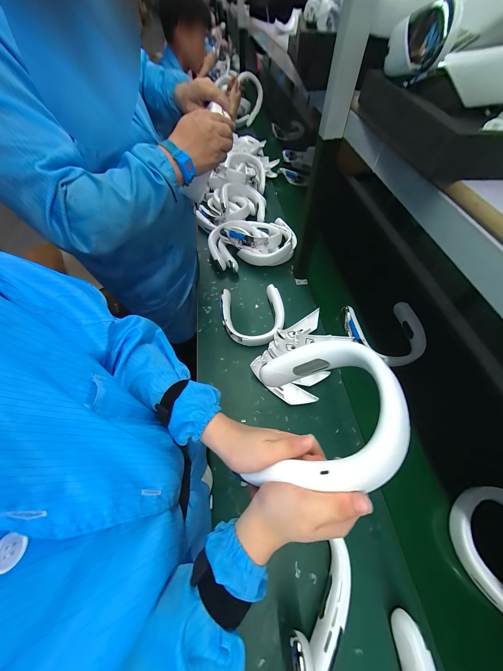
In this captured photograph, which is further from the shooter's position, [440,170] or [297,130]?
[297,130]

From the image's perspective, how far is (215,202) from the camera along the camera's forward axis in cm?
97.6

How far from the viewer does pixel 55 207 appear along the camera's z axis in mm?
332

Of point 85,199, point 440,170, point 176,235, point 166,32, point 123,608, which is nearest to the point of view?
point 123,608

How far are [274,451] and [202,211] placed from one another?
38.52 inches

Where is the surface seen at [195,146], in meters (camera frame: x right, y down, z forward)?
(-0.106, -0.355, 0.417)

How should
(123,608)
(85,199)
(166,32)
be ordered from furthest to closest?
(166,32) > (85,199) > (123,608)

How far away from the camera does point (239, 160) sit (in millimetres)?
1116

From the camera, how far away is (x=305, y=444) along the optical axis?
0.24m

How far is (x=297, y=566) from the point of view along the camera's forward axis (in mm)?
417

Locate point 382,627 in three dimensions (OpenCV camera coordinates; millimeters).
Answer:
(218, 487, 370)

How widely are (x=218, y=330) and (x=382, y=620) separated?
26.48 inches

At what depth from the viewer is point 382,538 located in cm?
42.9

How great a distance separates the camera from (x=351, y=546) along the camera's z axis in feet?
1.46

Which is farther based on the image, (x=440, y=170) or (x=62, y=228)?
(x=62, y=228)

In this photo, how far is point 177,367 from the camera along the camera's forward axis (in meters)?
0.32

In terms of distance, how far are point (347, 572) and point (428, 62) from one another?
73.5 cm

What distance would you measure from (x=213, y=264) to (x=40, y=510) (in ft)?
2.54

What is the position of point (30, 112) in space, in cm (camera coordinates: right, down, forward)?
(-30.0, -30.2, 30.1)

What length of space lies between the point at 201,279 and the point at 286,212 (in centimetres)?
87.3

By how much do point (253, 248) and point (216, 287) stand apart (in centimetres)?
19.1

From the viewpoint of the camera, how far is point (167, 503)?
0.25 metres

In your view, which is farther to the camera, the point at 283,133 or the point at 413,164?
the point at 283,133
